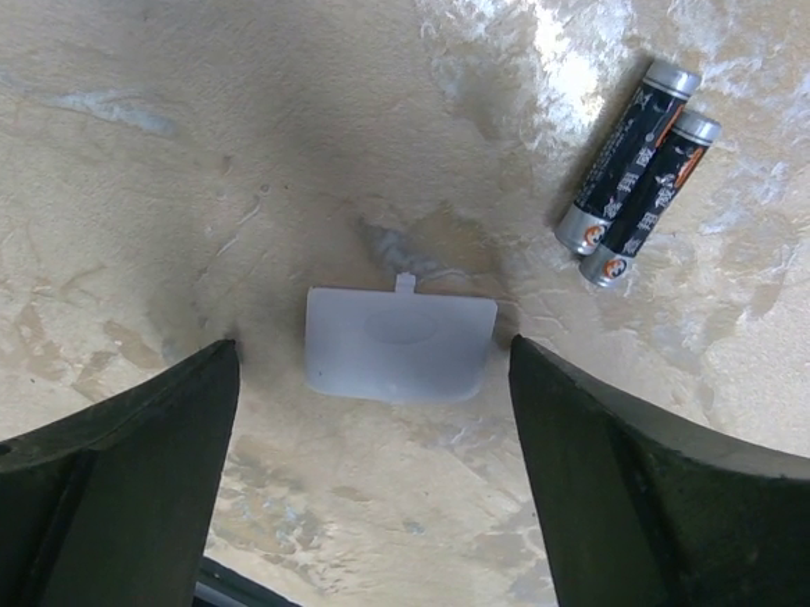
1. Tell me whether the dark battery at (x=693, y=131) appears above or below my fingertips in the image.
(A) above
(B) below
(A) above
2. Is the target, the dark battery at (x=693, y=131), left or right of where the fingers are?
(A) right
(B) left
(A) right
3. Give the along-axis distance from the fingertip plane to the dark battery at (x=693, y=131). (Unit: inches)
0.5 in
